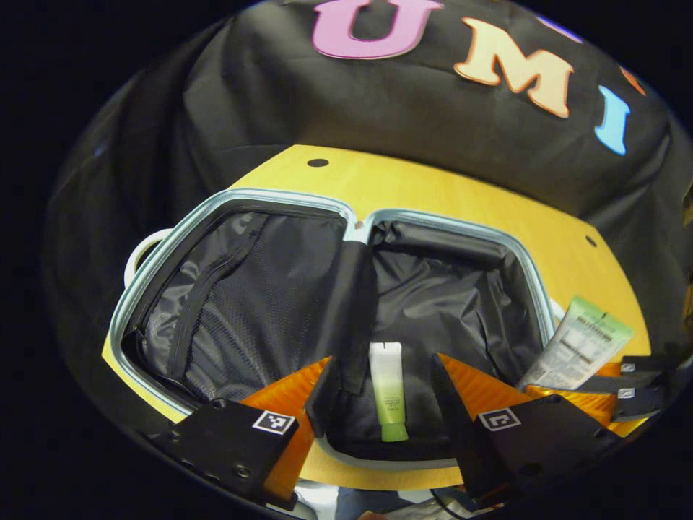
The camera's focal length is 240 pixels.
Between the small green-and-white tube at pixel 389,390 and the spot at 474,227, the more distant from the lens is the spot at 474,227.
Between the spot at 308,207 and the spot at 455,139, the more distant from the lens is the spot at 455,139.
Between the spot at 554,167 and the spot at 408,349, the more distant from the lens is the spot at 554,167.
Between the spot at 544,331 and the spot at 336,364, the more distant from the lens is the spot at 544,331.
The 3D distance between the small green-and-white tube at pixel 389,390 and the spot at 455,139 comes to 0.609 metres.
